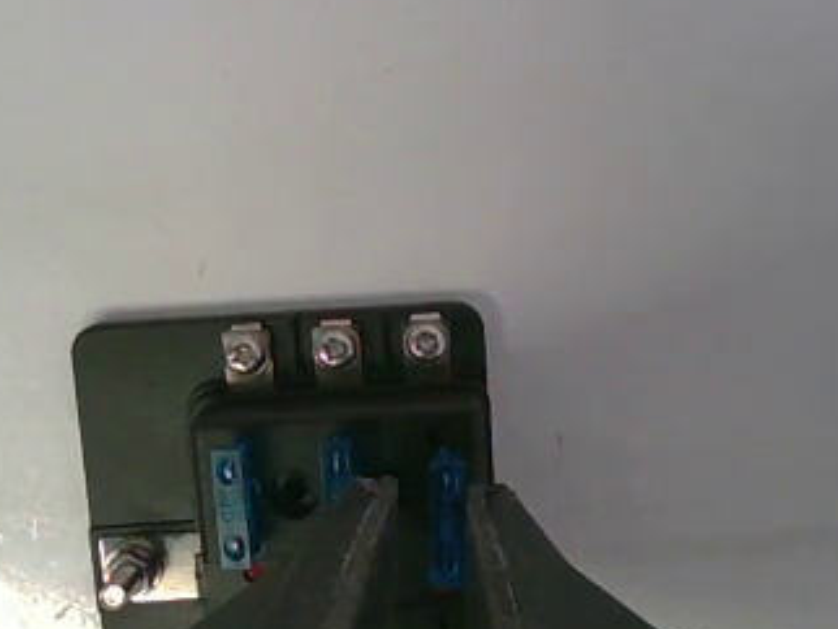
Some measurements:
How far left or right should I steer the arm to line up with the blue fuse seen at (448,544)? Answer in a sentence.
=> The TCP must translate sideways to align with the blue fuse seen at (448,544), by 0.6 cm right.
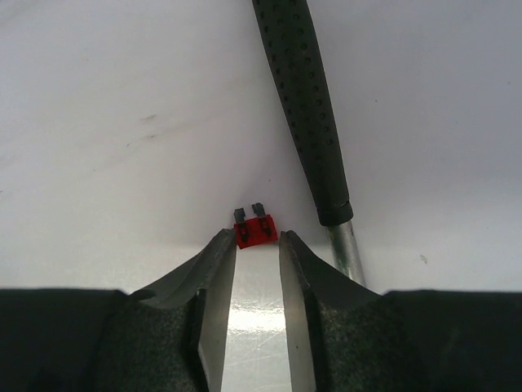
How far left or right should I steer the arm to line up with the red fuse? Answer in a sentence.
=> The TCP must translate sideways to align with the red fuse, by 0.3 cm right.
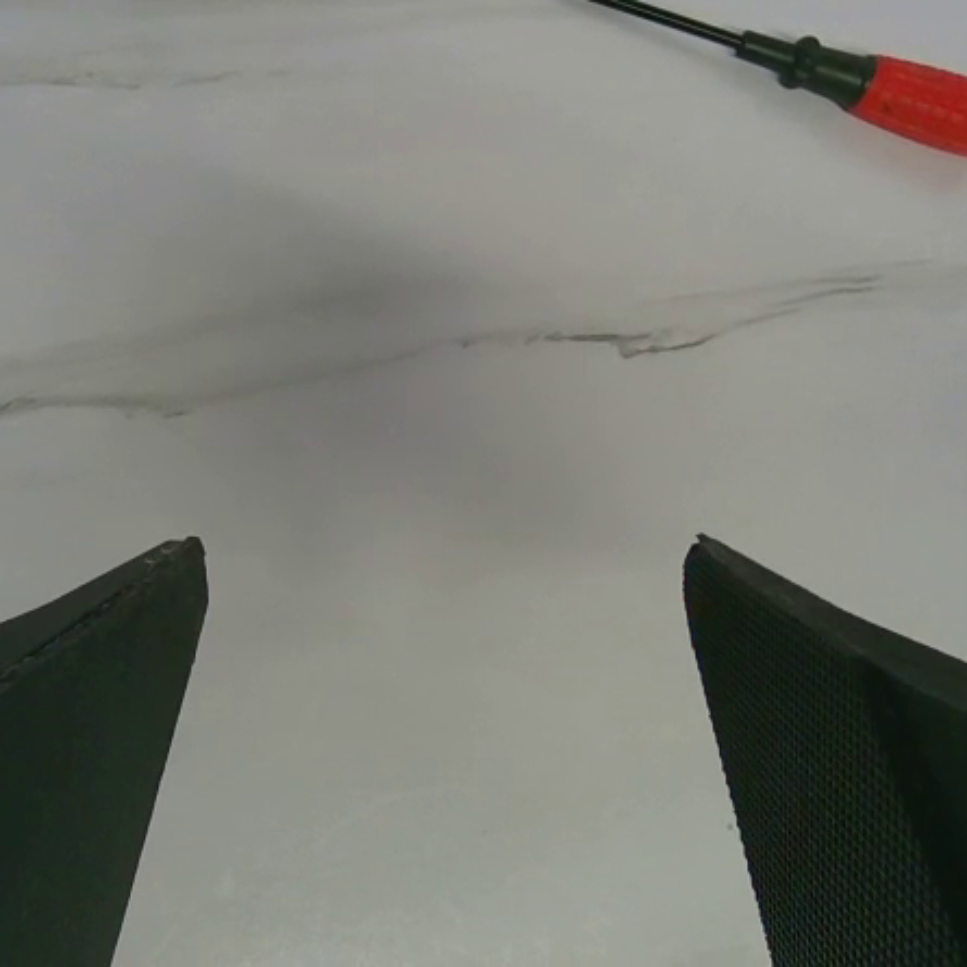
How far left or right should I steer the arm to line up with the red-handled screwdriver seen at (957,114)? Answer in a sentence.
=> The TCP must translate sideways to align with the red-handled screwdriver, by 17.3 cm right.
